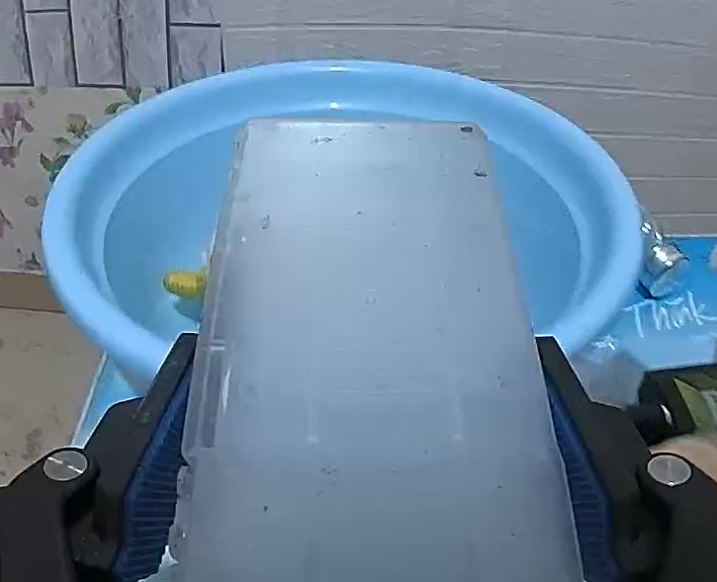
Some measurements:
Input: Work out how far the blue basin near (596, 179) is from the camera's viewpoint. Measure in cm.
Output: 25.8 cm
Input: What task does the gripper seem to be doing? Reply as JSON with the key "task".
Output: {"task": "holding a translucent plastic container near a basin"}
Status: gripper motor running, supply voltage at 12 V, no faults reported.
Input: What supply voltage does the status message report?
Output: The supply voltage is reported as 12 V.
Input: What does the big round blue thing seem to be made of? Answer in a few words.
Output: Smooth, shiny plastic
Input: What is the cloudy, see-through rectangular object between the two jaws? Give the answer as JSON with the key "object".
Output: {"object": "plastic container"}
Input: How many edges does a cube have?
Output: A cube has twelve edges.
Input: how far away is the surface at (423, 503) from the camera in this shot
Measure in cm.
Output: 8.6 cm
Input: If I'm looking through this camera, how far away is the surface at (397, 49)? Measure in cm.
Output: 72.9 cm
